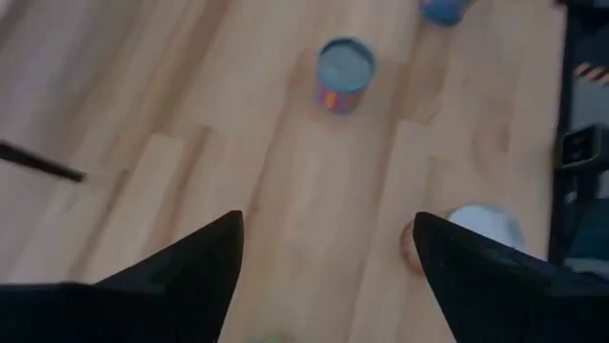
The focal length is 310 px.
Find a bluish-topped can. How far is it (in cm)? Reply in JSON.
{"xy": [345, 62], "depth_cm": 33.4}
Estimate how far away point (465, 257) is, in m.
0.078
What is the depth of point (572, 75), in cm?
40.7
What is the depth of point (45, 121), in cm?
35.1
